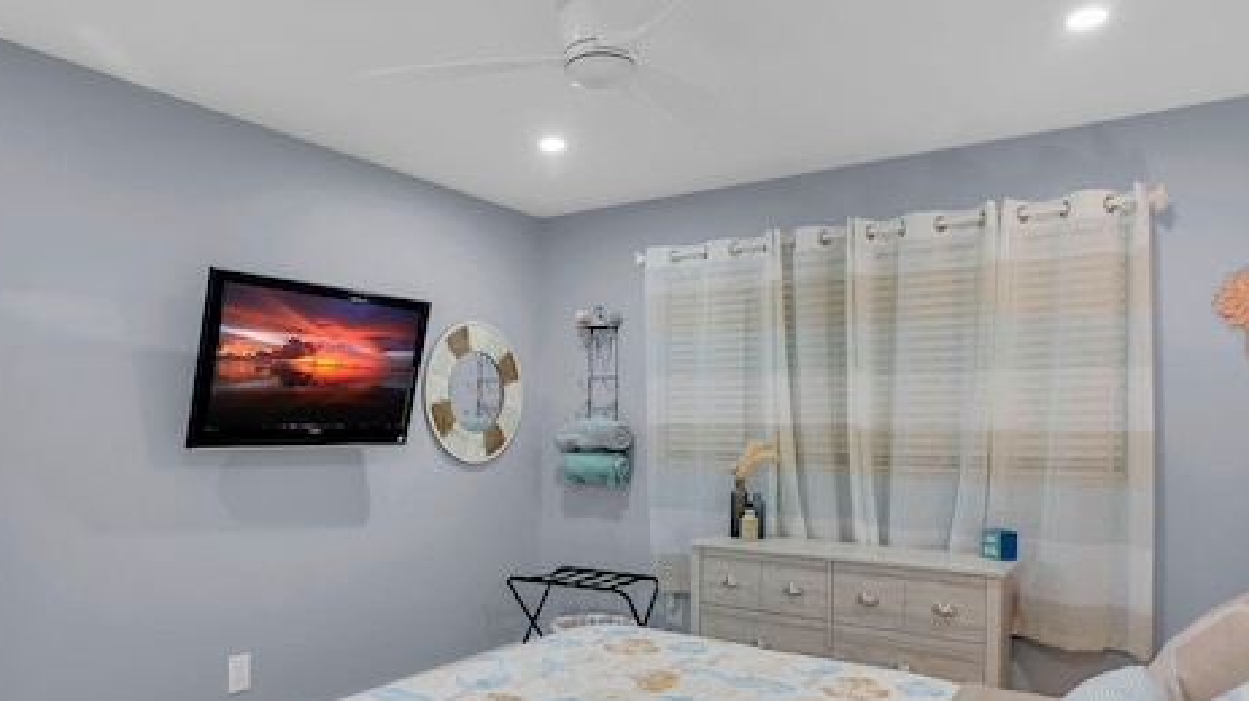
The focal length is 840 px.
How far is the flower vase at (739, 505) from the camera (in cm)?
381.6
